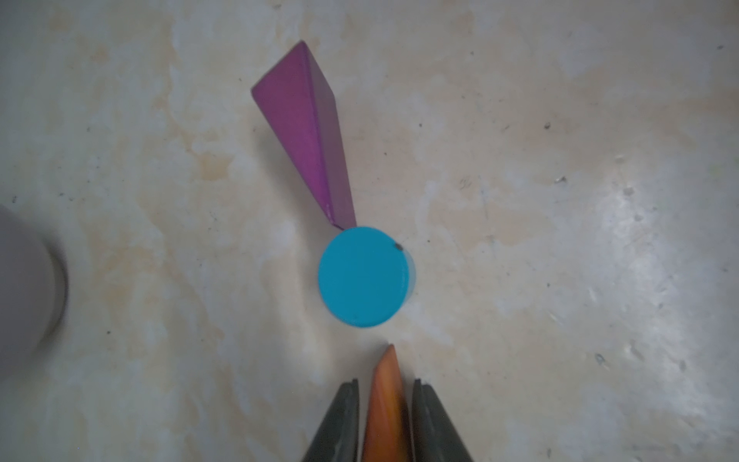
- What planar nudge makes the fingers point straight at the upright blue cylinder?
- 0.005 m to the left, then 0.045 m up
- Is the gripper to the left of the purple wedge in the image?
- no
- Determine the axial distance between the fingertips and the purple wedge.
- approx. 0.033 m
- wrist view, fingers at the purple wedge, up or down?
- up
